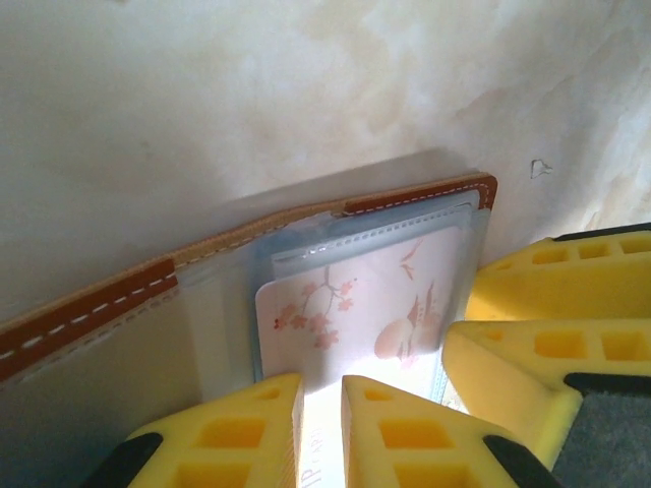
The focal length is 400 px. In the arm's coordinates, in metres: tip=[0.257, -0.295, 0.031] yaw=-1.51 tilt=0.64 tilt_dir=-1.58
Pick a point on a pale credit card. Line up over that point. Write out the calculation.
Pale credit card: pixel (356, 306)
Where the gripper would land: (311, 381)
Gap right in the picture ≈ 0.013 m
Gap up in the picture ≈ 0.017 m
Picture right, in the arm's axes = (cos(yaw), sin(yaw)) = (cos(-1.51), sin(-1.51)) = (0.061, -0.998)
Picture up, in the arm's axes = (-sin(yaw), cos(yaw)) = (0.998, 0.061)
Move = gap right × picture right + gap up × picture up = 0.013 × (0.061, -0.998) + 0.017 × (0.998, 0.061) = (0.018, -0.012) m
New position = tip + move = (0.257, -0.295) + (0.018, -0.012) = (0.275, -0.307) m
Length of the move = √(0.018² + (-0.012)²) = 0.022 m
Lined up already (within 0.02 m)? 0.022 ≥ 0.02, so no
